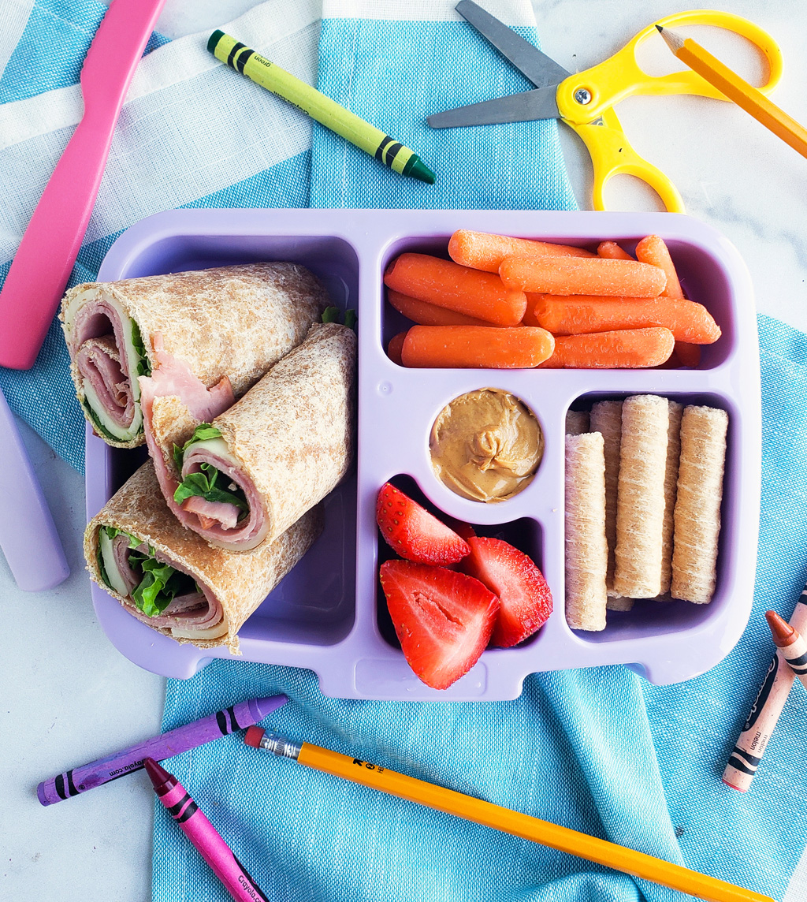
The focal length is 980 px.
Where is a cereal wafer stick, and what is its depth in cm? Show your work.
Position in the image: (612, 444)
Edges: (607, 400), (614, 608)
Apparent span = sqrt((614 - 607)**2 + (608 - 400)**2) = 208 px
True span ~ 6.8 cm
Depth = focal length * true span / apparent span = 980 * 6.8 / 208 = 32.0 cm
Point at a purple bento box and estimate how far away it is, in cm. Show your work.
Position in the image: (398, 449)
Edges: (87, 434), (758, 480)
Apparent span = sqrt((758 - 87)**2 + (480 - 434)**2) = 673 px
True span ~ 21.4 cm
Depth = focal length * true span / apparent span = 980 * 21.4 / 673 = 31.2 cm
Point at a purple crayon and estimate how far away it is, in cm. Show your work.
Position in the image: (157, 750)
Edges: (38, 796), (287, 697)
Apparent span = sqrt((287 - 38)**2 + (796 - 697)**2) = 268 px
True span ~ 9.2 cm
Depth = focal length * true span / apparent span = 980 * 9.2 / 268 = 33.6 cm
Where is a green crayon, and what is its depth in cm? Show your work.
Position in the image: (319, 107)
Edges: (211, 39), (433, 180)
Apparent span = sqrt((433 - 211)**2 + (180 - 39)**2) = 263 px
True span ~ 9.1 cm
Depth = focal length * true span / apparent span = 980 * 9.1 / 263 = 33.9 cm
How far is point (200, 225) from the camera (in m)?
0.309
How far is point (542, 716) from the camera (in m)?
0.337
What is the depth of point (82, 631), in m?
0.346
